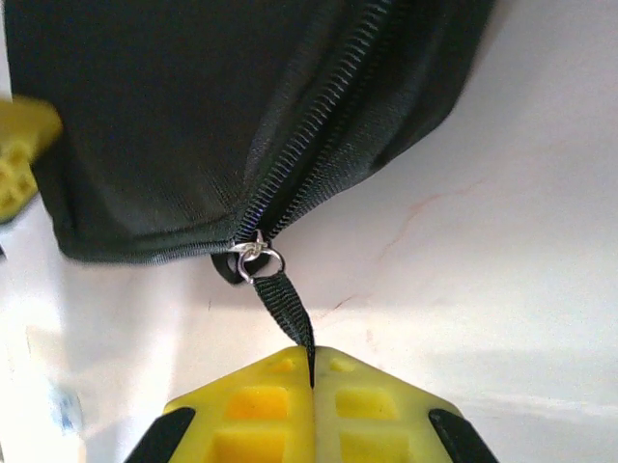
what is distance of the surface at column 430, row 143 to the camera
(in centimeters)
About 14.8cm

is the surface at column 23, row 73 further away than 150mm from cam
Yes

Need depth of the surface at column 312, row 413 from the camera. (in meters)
About 0.062m

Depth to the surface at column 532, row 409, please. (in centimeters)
About 13.9cm

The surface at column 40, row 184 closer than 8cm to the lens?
No

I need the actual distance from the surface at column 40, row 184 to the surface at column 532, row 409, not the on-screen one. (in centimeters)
About 24.7cm

